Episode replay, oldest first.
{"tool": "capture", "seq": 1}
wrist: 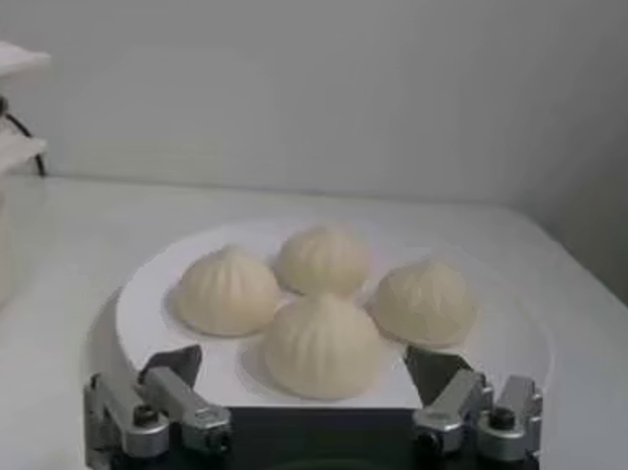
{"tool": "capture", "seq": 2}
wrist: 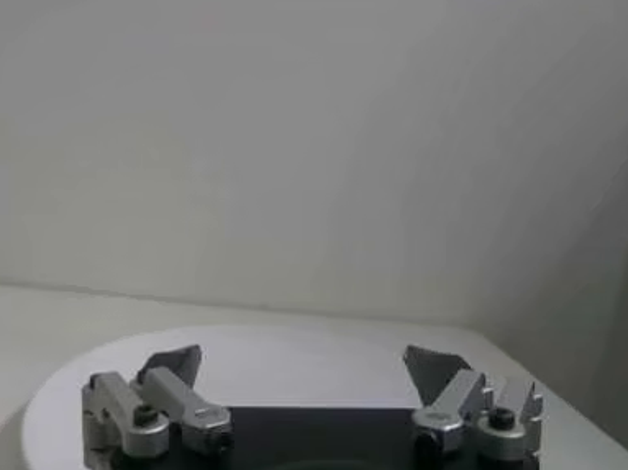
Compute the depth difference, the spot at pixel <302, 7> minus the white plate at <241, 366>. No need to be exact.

Approx. 6 inches.

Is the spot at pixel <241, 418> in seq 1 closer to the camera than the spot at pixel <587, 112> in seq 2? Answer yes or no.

Yes.

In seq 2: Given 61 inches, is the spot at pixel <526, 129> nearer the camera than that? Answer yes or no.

Yes.

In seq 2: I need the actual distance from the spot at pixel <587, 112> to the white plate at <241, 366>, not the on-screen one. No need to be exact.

Approx. 21 inches.

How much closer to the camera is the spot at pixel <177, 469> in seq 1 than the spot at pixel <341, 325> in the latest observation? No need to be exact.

21 inches.

